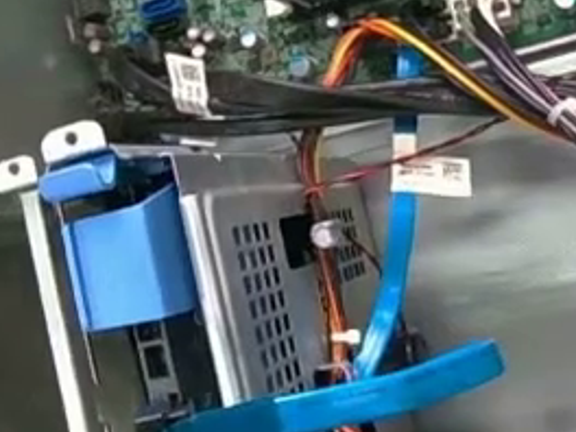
(1) Given the spot at pixel column 382, row 334 and the spot at pixel column 219, row 345, return the one farther from the camera.
Solution: the spot at pixel column 382, row 334
(2) Give an estimate of the distance between the spot at pixel column 219, row 49 and the spot at pixel column 280, row 317.
Solution: 14.0 cm
(3) What is the Euclidean distance between the spot at pixel column 496, row 221 and the spot at pixel column 382, row 334?
Solution: 8.1 cm
(4) Of the spot at pixel column 474, row 404 and the spot at pixel column 280, row 317, which one is farther from the camera?
Solution: the spot at pixel column 474, row 404
(5) Estimate how far from the lens the spot at pixel column 219, row 49 is.
Solution: 34.2 cm
(6) What's the camera depth reading for the spot at pixel column 53, row 79?
Solution: 33.1 cm
(7) What is the true 3D distance from the spot at pixel column 474, row 404 to the spot at pixel column 53, row 79?
Solution: 20.4 cm
(8) What distance is the spot at pixel column 496, row 221 from the camera at?
Solution: 32.7 cm
